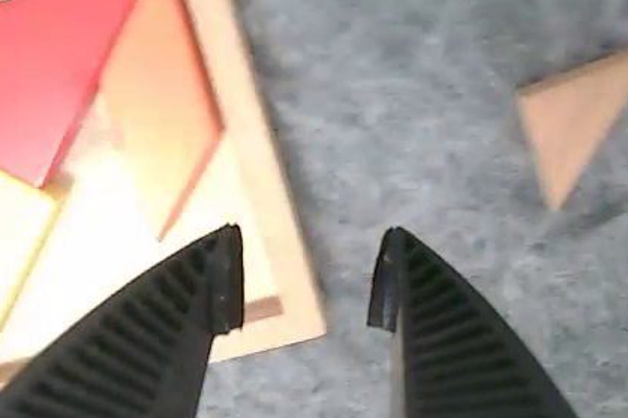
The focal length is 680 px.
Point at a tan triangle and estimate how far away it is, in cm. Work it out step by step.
Position in the image: (580, 117)
Edges: (535, 82), (609, 131)
Size in pixels = sqrt((609 - 535)^2 + (131 - 82)^2) = 89 px
Physical size ≈ 2.2 cm
Distance from the camera = focal length * physical size / size in pixels = 680 * 2.2 / 89 = 16.8 cm
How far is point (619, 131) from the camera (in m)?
0.18
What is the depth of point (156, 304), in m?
0.10
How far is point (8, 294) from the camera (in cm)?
19.6
